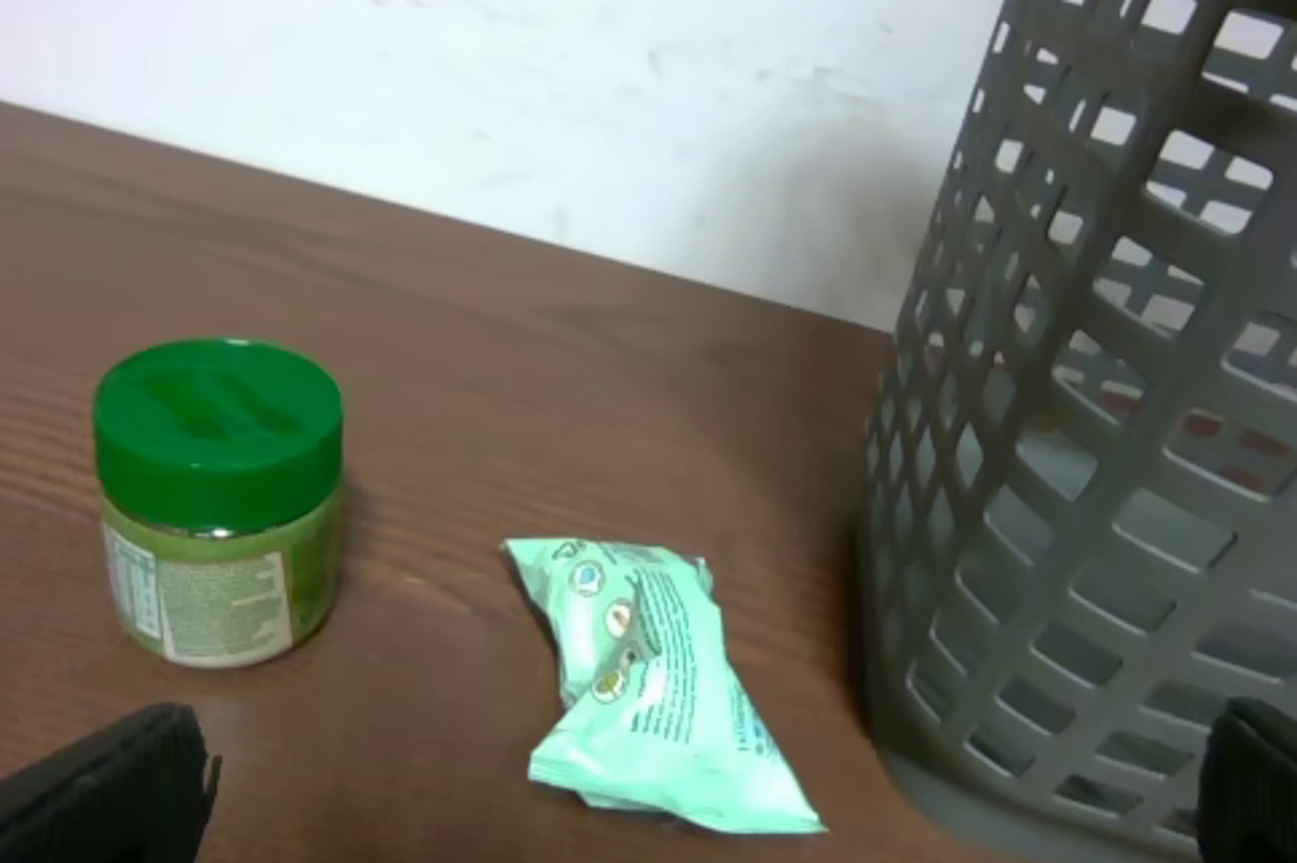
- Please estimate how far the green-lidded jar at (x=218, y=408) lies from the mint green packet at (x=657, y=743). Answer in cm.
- around 15.4 cm
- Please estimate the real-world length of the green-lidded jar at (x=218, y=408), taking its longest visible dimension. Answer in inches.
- around 3.9 in
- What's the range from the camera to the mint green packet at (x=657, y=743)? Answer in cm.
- around 24.1 cm
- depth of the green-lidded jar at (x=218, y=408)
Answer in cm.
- around 24.3 cm
